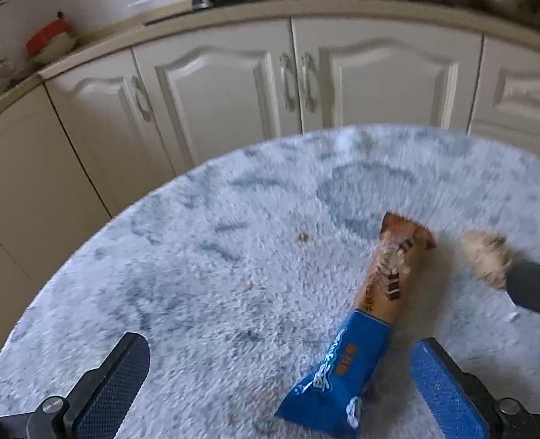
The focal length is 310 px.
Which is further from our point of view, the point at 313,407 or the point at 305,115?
the point at 305,115

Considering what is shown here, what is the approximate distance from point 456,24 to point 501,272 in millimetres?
648

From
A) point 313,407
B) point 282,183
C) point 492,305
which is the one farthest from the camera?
point 282,183

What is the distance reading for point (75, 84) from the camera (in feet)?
2.73

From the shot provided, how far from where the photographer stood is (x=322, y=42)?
2.091 ft

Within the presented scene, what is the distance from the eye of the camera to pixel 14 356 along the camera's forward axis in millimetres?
152

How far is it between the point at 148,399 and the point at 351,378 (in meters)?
0.09

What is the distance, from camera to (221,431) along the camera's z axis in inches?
4.55

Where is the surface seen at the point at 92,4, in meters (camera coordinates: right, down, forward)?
(-0.819, -1.015, 1.093)

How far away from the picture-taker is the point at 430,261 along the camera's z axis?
0.538 ft

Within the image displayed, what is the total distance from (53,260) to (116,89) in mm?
620

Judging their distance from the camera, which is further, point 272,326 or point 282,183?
point 282,183

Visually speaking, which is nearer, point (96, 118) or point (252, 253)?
point (252, 253)

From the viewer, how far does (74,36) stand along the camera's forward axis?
1.21 m

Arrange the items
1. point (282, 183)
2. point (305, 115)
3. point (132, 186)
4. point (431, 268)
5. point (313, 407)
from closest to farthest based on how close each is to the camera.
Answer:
point (313, 407) → point (431, 268) → point (282, 183) → point (305, 115) → point (132, 186)

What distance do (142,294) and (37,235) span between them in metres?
1.01

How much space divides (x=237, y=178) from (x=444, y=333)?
177 mm

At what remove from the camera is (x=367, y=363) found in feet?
0.39

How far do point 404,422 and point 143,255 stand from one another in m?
0.18

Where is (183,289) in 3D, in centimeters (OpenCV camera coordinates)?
(-4.9, 3.9, 17.6)

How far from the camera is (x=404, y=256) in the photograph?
14.6cm

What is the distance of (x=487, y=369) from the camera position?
0.11 m

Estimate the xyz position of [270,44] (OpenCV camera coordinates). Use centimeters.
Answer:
(-0.2, -40.0, 66.7)
